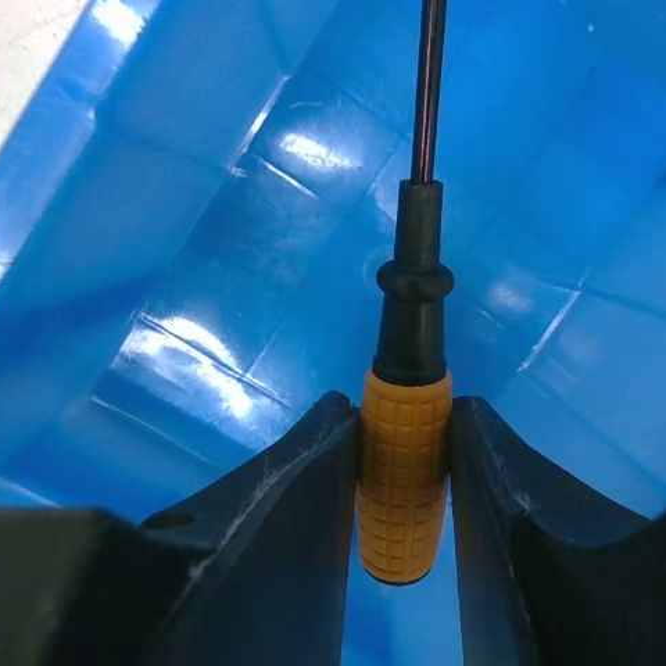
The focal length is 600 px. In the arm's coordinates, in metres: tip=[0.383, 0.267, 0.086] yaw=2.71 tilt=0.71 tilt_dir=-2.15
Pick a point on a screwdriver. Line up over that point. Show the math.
Screwdriver: at (408, 380)
Where the gripper would land: (402, 405)
Offset right in the picture ~ -0.001 m
Offset up in the picture ~ 0.013 m
Picture right, in the arm's axes = (cos(yaw), sin(yaw)) = (cos(2.71), sin(2.71)) = (-0.908, 0.418)
Picture up, in the arm's axes = (-sin(yaw), cos(yaw)) = (-0.418, -0.908)
Move = offset right * picture right + offset up * picture up = -0.001 * (-0.908, 0.418) + 0.013 * (-0.418, -0.908) = (-0.005, -0.012) m
New position = tip + move = (0.383, 0.267) + (-0.005, -0.012) = (0.378, 0.255) m
Length of the move = sqrt((-0.005)**2 + (-0.012)**2) = 0.013 m
Lined up to begin with (within 0.02 m)? 0.013 < 0.02, so yes
